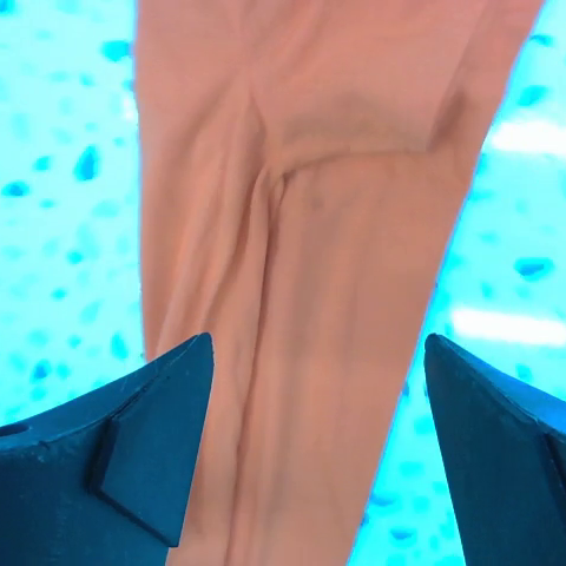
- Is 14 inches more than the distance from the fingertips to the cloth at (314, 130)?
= Yes.
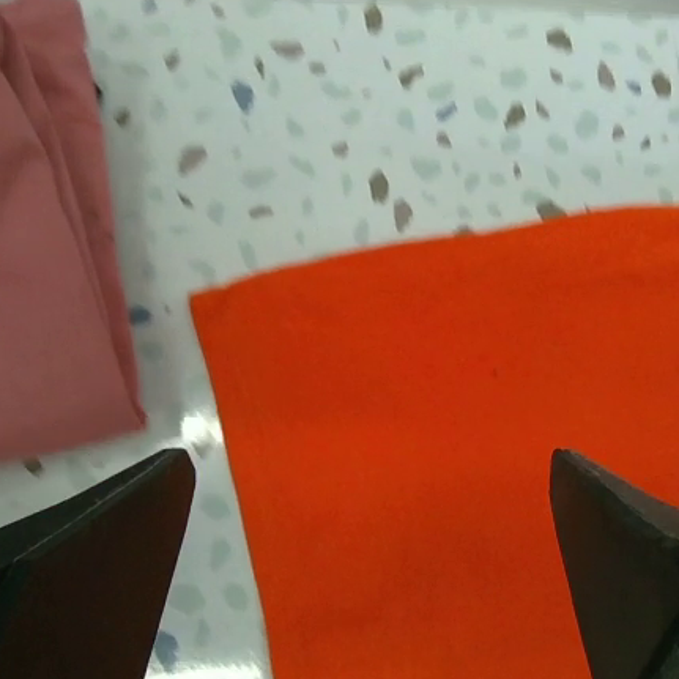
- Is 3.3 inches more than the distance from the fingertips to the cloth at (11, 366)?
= No.
